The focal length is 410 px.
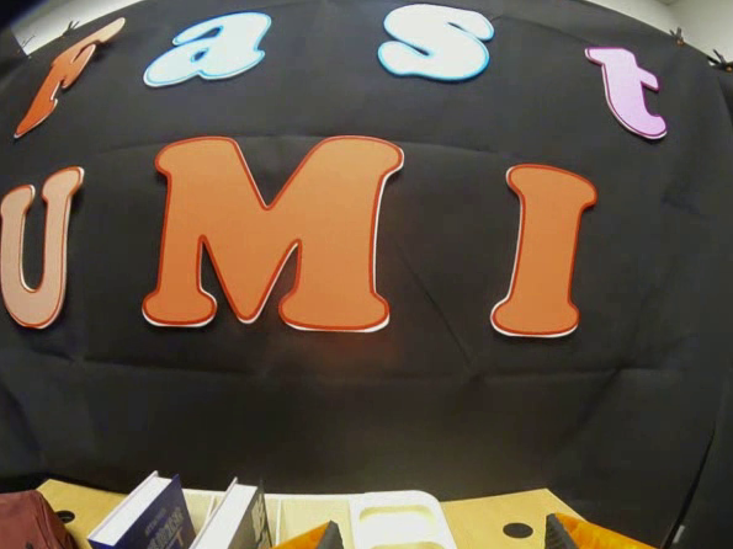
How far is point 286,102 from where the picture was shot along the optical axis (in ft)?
1.752

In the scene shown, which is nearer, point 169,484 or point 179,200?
point 169,484

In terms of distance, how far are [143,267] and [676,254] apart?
0.880m

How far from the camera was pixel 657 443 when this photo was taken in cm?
55.7

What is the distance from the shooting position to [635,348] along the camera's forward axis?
558mm

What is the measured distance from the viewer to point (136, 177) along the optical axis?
518 mm

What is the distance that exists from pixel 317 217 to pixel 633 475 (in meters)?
0.796

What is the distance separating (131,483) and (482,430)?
645 millimetres

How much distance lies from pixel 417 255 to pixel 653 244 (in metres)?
0.427

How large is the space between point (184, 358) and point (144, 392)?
0.104m

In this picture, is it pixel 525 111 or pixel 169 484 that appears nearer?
pixel 169 484

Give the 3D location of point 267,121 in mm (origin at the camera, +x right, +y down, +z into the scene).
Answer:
(-148, -259, 530)

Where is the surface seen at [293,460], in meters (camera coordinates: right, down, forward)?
(-0.123, 0.318, 0.542)

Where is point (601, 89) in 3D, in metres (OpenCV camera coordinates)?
(0.400, -0.421, 0.566)

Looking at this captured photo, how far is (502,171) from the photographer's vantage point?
1.764 feet

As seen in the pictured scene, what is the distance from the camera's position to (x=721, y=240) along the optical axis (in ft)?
1.860

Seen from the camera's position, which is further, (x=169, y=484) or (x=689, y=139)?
(x=689, y=139)

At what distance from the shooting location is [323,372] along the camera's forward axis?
527 millimetres

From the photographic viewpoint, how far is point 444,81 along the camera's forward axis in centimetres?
54.7

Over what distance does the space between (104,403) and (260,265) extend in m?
0.382

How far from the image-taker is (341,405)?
53.5 cm
